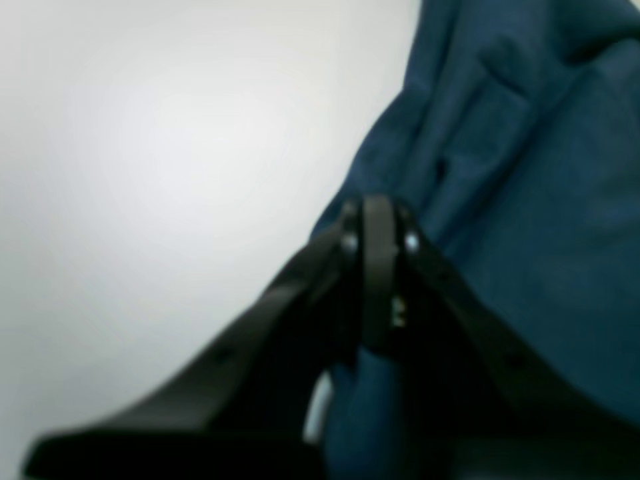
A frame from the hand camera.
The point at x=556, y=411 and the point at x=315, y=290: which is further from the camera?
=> The point at x=315, y=290
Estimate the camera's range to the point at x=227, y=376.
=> 2.4 in
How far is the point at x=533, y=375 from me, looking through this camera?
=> 2.2 in
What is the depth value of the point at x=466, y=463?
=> 1.5 in
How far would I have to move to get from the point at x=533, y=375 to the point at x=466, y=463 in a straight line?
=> 1.1 in
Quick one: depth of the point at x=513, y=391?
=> 2.1 in
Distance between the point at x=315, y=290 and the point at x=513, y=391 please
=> 1.8 in
